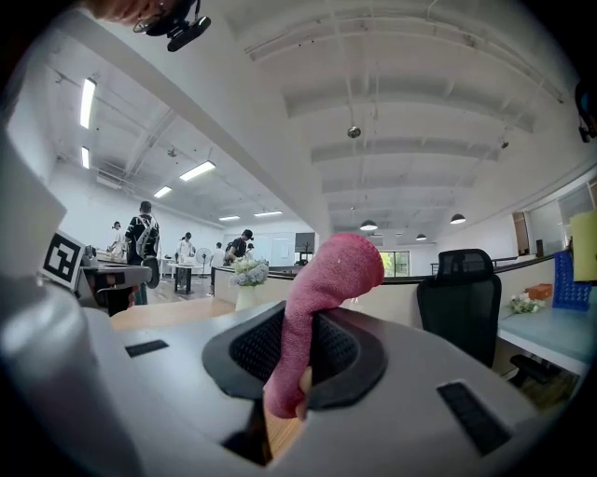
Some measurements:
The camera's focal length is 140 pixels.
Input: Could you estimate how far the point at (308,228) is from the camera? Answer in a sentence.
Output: Along the camera's viewing axis, the point at (308,228) is 539.5cm out.
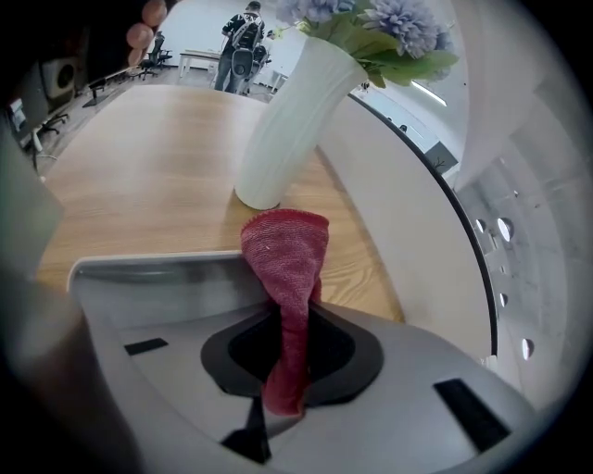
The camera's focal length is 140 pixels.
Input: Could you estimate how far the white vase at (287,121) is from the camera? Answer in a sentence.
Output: Along the camera's viewing axis, the white vase at (287,121) is 12.5cm out.
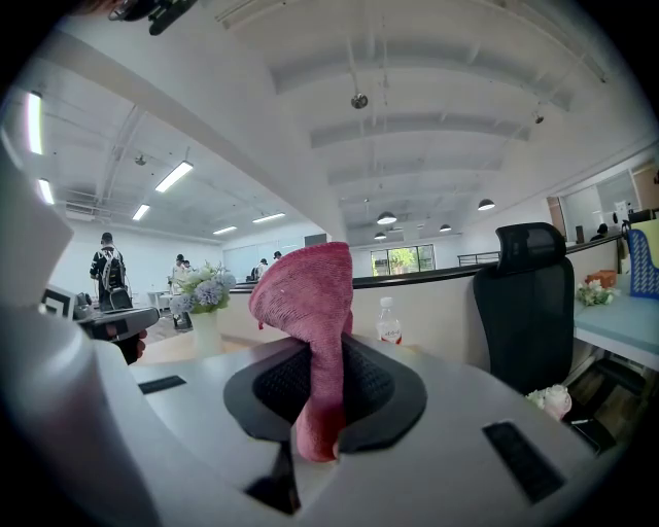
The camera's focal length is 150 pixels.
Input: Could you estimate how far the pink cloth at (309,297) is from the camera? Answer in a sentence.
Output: Along the camera's viewing axis, the pink cloth at (309,297) is 9.5cm out.
